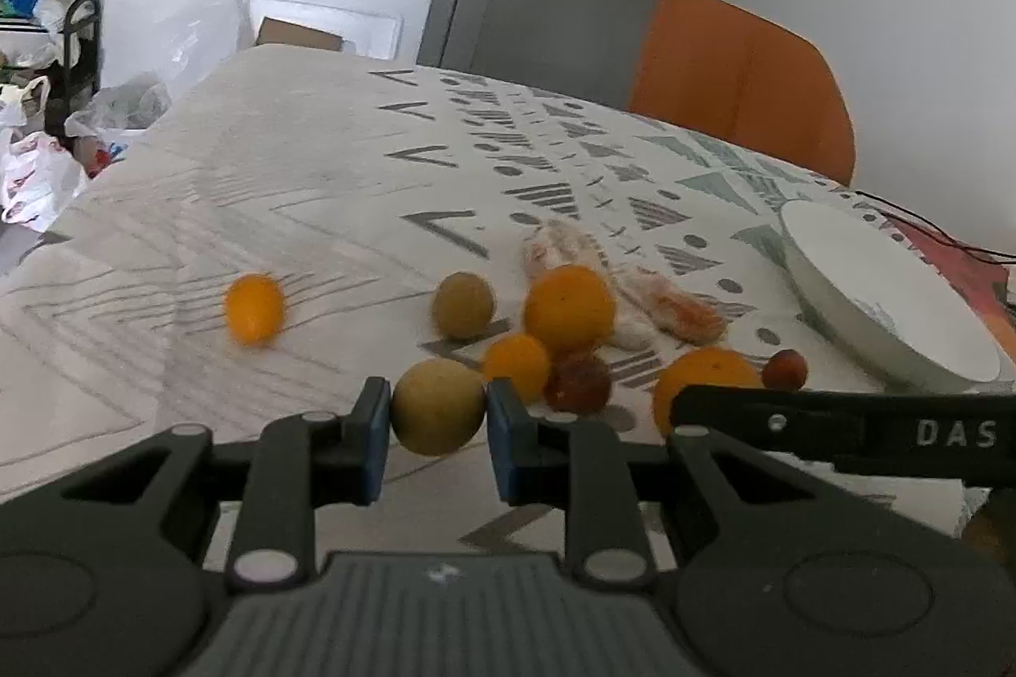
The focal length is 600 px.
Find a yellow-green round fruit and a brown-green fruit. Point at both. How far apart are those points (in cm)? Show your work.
Yellow-green round fruit: pixel (438, 407), depth ≈ 13.4 cm
Brown-green fruit: pixel (465, 306), depth ≈ 23.2 cm
Gap in the image plane ≈ 1.7 cm
Depth gap = 23.2 − 13.4 = 9.8 cm
Total distance = √(gap in the image plane² + depth gap²) = √(1.7² + 9.8²) = 9.9 cm
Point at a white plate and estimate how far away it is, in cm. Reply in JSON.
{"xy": [874, 292], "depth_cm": 37.4}
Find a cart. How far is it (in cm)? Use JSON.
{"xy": [7, 75], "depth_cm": 128.0}
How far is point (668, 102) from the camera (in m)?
0.797
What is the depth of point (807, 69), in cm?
86.2
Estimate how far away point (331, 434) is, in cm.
10.2
